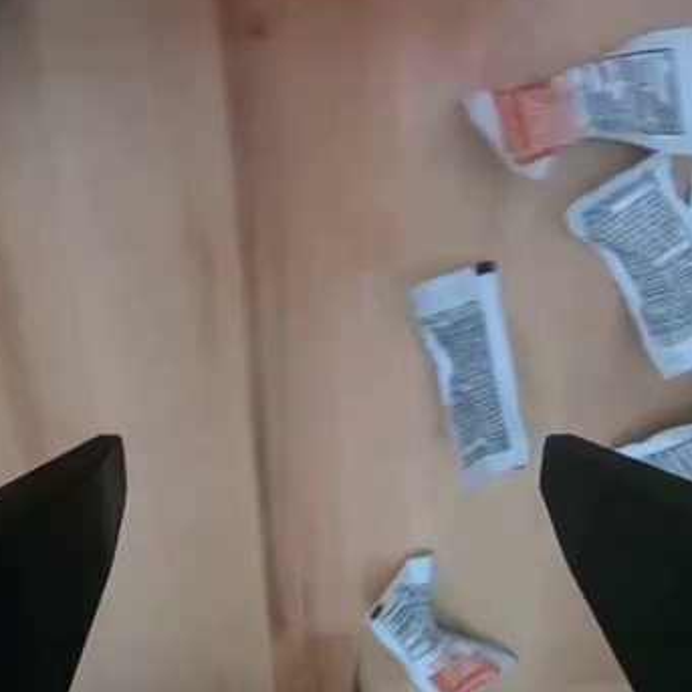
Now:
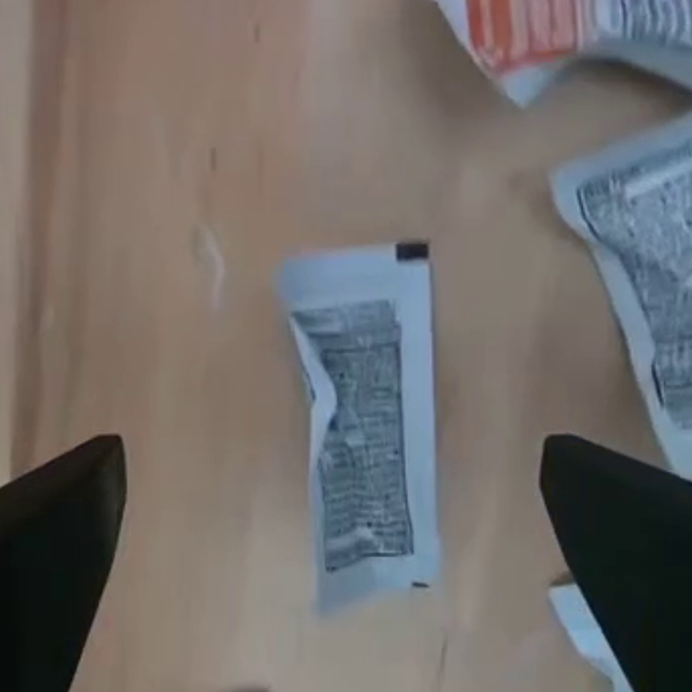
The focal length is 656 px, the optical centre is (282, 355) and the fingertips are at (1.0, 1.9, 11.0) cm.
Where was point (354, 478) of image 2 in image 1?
[470, 410]
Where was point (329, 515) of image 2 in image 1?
[459, 435]
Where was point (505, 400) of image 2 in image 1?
[554, 347]
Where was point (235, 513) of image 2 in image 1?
[400, 443]
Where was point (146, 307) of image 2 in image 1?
[328, 330]
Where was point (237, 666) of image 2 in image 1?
[412, 535]
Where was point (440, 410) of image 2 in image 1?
[516, 360]
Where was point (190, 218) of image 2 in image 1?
[348, 270]
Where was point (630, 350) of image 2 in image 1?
[627, 303]
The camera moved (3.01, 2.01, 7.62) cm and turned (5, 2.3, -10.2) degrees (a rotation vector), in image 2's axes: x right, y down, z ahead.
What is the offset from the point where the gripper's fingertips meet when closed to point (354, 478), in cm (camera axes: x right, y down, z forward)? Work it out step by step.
In image 1: (470, 410)
Lens distortion: small
Without the rotation = (470, 410) rotated by (-5, -2.3, 10.2) degrees = (426, 497)
Shift in x = 426 - 354 = 72 px
Pixels from centre = 426 - 282 = 144 px
Depth = (focal length · move right - pixels from centre · move ahead) / shift = (656 · 3.01 - 144 · 7.62) / 72 = (1974.56 - 1097.28) / 72 = 877.28 / 72 = 12.2 cm
Right of the camera = (x - centre x) · depth / focal length = (354 - 282) · 12.2 / 656 = 1.3 cm
Down from the camera = (y - centre y) · depth / focal length = (478 - 355) · 12.2 / 656 = 2.3 cm
Offset = (right, down, depth) - fingertips = (1.3, 2.3, 12.2) - (1.0, 1.9, 11.0) = (0.3, 0.4, 1.2) cm
Between the fingers? maybe
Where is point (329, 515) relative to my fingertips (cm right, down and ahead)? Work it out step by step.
In image 1: (459, 435)
Lens distortion: small
Without the rotation = (459, 435) rotated by (-5, -2.3, 10.2) degrees = (412, 521)
Shift in x = 412 - 329 = 83 px
Pixels from centre = 412 - 282 = 130 px
Depth = (focal length · move right - pixels from centre · move ahead) / shift = (656 · 3.01 - 130 · 7.62) / 83 = (1974.56 - 990.6) / 83 = 983.96 / 83 = 11.9 cm
Right of the camera = (x - centre x) · depth / focal length = (329 - 282) · 11.9 / 656 = 0.9 cm
Down from the camera = (y - centre y) · depth / focal length = (515 - 355) · 11.9 / 656 = 2.9 cm
Offset = (right, down, depth) - fingertips = (0.9, 2.9, 11.9) - (1.0, 1.9, 11.0) = (-0.1, 1.0, 0.9) cm
Between the fingers? maybe
